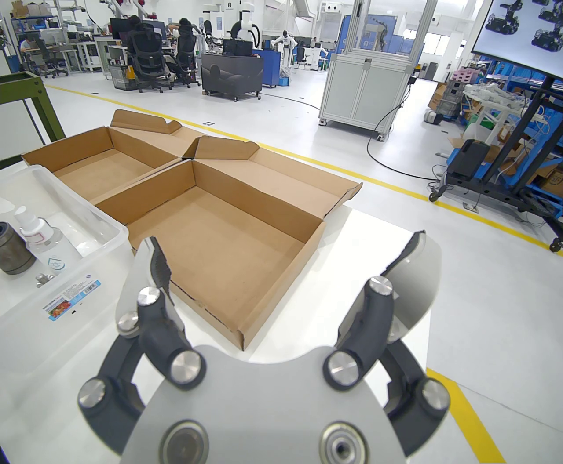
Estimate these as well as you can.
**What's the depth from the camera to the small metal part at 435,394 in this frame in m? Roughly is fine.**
0.06

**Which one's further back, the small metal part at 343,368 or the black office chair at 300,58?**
black office chair

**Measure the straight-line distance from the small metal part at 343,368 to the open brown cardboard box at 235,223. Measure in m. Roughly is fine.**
0.39

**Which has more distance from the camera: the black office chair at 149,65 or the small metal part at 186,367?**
black office chair

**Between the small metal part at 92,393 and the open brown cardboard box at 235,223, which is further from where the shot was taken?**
open brown cardboard box

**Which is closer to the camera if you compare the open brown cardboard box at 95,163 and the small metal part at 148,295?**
small metal part

